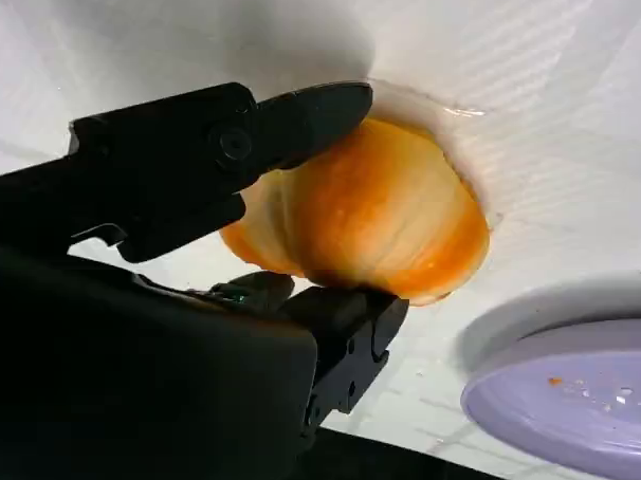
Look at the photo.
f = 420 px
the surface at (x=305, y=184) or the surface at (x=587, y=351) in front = the surface at (x=305, y=184)
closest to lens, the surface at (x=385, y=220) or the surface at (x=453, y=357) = the surface at (x=385, y=220)
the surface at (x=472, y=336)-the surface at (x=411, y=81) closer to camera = the surface at (x=411, y=81)
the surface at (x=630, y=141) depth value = 12 centimeters
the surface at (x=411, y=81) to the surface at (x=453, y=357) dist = 18 centimeters
